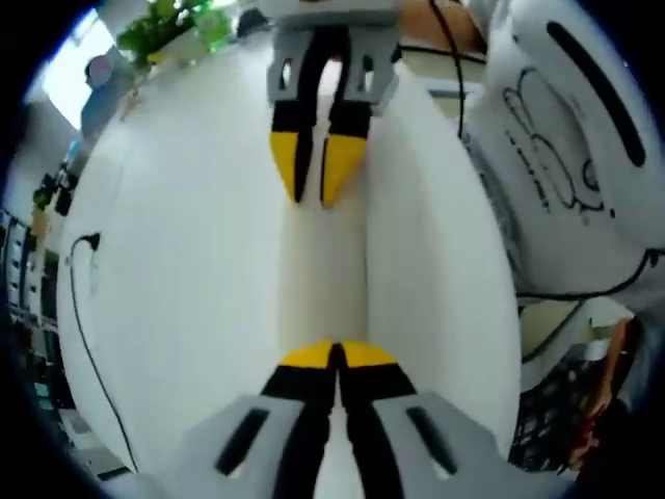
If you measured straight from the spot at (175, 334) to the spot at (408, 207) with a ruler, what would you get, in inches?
The distance is about 9.8 in.

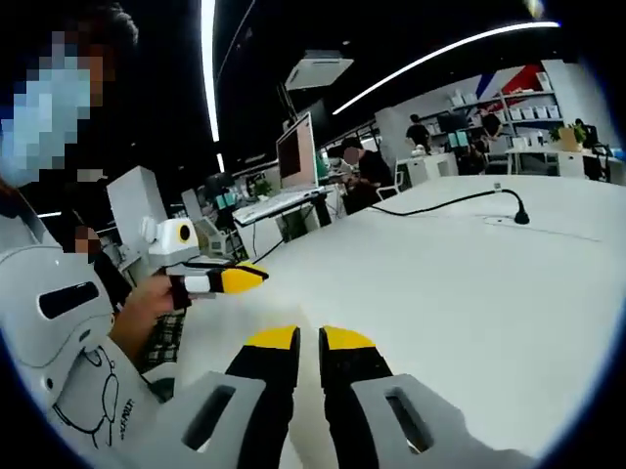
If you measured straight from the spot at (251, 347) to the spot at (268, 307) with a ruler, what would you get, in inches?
The distance is about 9.1 in.

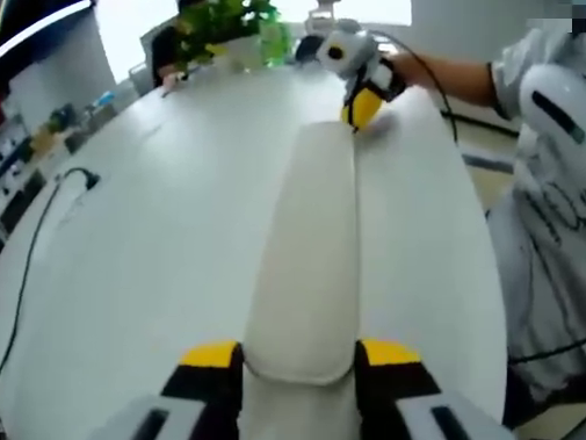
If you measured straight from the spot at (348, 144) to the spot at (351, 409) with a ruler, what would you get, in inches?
The distance is about 8.7 in.

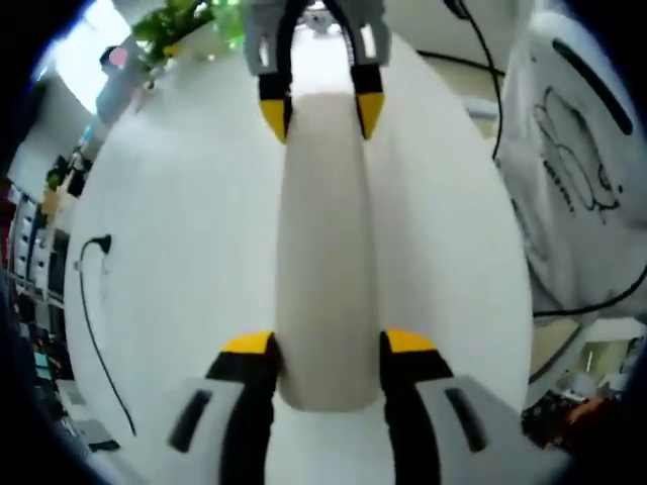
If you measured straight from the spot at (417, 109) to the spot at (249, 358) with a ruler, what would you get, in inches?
The distance is about 11.0 in.

